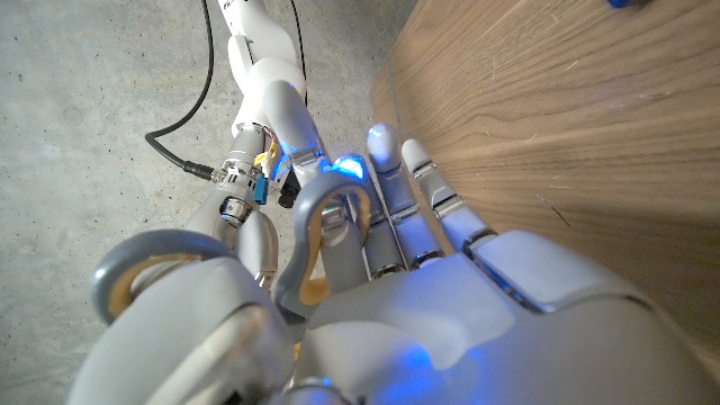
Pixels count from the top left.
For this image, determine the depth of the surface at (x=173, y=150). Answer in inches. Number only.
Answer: 28.2
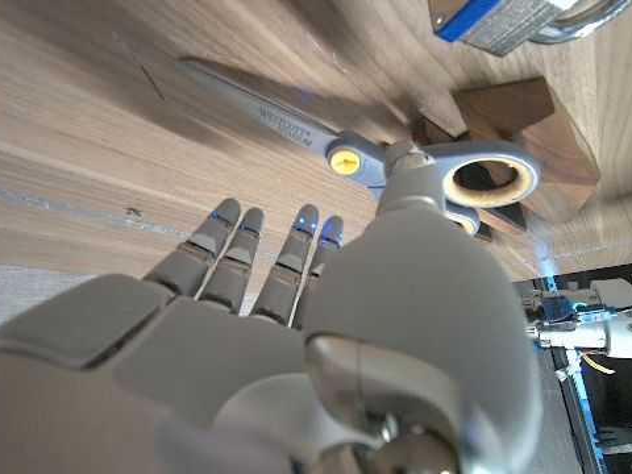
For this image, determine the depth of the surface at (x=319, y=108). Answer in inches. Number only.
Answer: 7.0
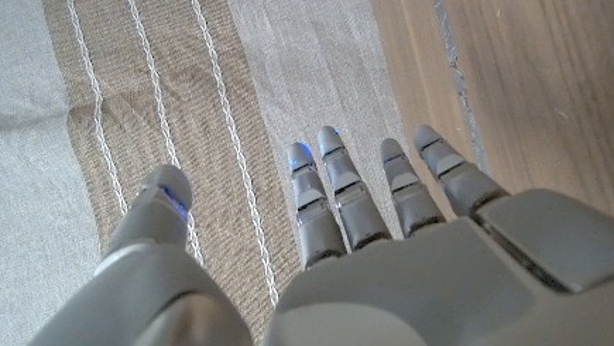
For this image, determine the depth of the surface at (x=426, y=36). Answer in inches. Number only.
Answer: 11.5
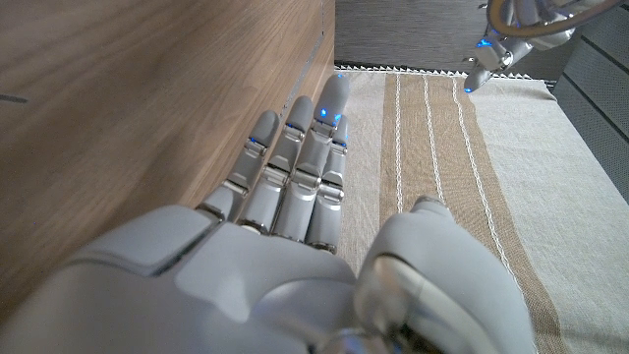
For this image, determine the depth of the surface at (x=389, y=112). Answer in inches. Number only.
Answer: 31.3
